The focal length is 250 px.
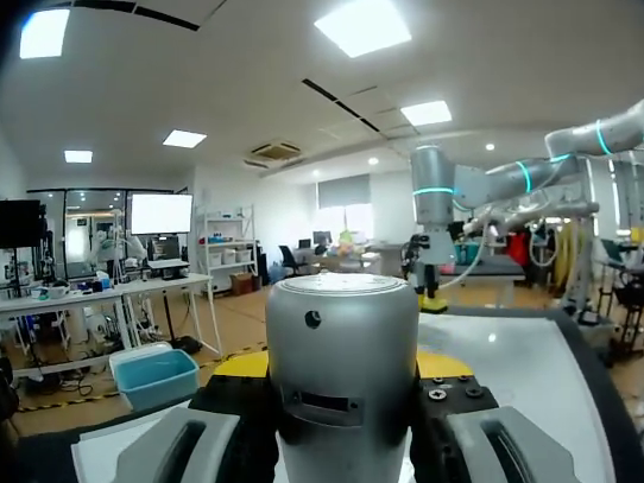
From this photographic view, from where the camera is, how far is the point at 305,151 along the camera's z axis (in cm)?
451.9

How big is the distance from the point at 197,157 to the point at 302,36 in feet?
11.040

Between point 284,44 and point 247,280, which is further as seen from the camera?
point 247,280

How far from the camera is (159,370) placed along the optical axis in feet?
4.083

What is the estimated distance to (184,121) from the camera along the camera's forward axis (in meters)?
2.721

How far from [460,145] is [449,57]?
237.0cm

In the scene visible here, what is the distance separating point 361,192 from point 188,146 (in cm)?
377.2

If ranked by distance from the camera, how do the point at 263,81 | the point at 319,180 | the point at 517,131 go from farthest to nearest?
the point at 319,180 → the point at 517,131 → the point at 263,81

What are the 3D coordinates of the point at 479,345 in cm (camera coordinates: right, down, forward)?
(33.9, 23.1, 43.7)

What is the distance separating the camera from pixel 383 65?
194.4 centimetres

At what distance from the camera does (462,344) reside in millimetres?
463

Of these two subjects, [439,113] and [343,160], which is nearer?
[439,113]

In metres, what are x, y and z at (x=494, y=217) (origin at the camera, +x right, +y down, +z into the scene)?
(1.108, -0.161, 1.342)

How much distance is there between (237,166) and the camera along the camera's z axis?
5082 mm

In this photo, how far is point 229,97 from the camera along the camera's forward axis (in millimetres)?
2400

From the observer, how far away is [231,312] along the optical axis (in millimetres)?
3340

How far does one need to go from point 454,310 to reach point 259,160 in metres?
4.801

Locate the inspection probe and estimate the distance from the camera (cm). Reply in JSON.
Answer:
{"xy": [342, 392], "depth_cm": 6.5}
